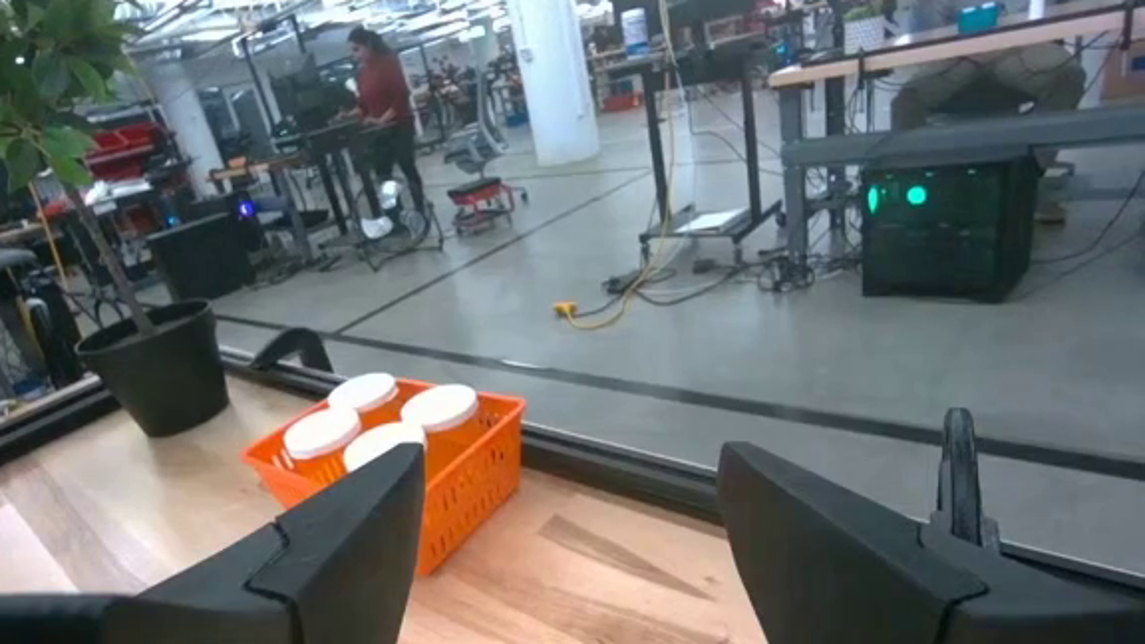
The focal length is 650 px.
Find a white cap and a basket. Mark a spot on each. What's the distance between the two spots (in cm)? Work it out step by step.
White cap: pixel (440, 408), depth ~ 37.6 cm
Basket: pixel (472, 487), depth ~ 35.4 cm
Offset across the image ~ 4.6 cm
Depth offset = 37.6 - 35.4 = 2.2 cm
Total distance = sqrt(offset across the image**2 + depth offset**2) = sqrt(4.6**2 + 2.2**2) = 5.1 cm
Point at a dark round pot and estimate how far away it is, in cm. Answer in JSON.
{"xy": [162, 372], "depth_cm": 57.3}
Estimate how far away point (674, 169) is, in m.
3.64
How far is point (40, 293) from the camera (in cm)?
145.6
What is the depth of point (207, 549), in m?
0.42
